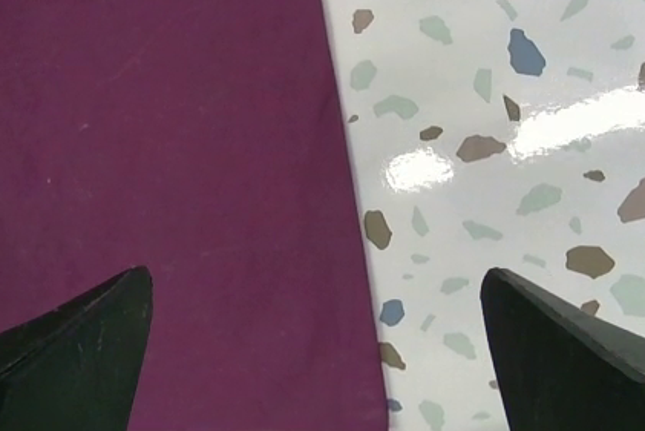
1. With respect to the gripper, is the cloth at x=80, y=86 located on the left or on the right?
left
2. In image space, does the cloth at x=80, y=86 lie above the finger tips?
yes
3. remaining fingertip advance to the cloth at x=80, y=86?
15.4 cm
